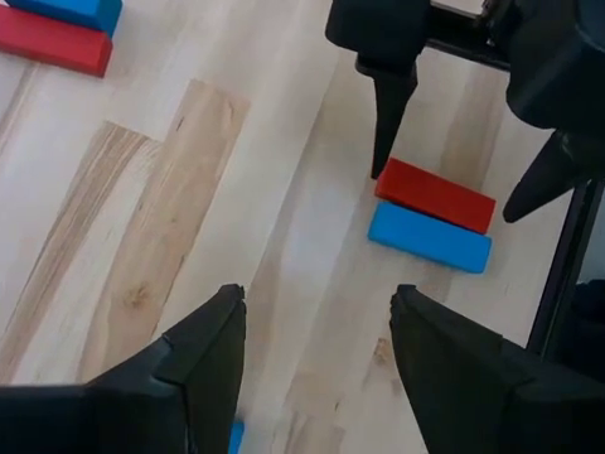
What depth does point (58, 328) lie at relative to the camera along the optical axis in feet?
0.799

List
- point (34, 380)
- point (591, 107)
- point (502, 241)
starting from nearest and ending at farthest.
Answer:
point (591, 107) → point (34, 380) → point (502, 241)

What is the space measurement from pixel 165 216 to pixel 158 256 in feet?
0.086

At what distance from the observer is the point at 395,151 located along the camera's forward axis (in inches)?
11.08

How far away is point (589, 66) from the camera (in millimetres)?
120

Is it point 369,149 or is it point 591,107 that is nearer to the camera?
point 591,107

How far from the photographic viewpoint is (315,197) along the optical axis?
0.890ft

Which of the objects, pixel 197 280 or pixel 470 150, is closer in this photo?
pixel 197 280

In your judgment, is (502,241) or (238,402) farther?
(502,241)

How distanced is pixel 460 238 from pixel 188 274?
0.574 ft

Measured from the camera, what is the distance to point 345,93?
0.922ft

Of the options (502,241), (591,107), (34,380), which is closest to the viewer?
(591,107)

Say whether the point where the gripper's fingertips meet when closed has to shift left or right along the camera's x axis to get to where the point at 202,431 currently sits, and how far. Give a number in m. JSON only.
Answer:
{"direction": "left", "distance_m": 0.021}

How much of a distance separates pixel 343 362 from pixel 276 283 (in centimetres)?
6.7

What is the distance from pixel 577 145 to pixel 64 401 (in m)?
0.243

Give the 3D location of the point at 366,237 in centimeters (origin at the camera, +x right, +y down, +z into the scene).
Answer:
(4.2, 0.7, 27.3)

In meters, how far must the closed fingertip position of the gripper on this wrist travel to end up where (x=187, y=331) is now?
0.043

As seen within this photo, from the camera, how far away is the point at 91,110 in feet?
0.848

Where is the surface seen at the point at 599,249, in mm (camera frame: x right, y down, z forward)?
(791, 59, 1119)

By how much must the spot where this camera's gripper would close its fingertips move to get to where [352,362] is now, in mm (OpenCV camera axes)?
(27, 67, 154)

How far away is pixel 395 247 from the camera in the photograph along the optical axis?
0.866ft

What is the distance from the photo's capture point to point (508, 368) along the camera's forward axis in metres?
0.065

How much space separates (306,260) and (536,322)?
0.162 meters

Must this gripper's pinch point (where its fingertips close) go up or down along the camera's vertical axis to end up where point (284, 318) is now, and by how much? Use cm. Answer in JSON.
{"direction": "down", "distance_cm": 3.9}

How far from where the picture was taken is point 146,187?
0.258m

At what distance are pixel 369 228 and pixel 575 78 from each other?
0.515 feet

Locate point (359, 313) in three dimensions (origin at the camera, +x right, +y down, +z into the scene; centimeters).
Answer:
(3.7, 5.6, 26.8)
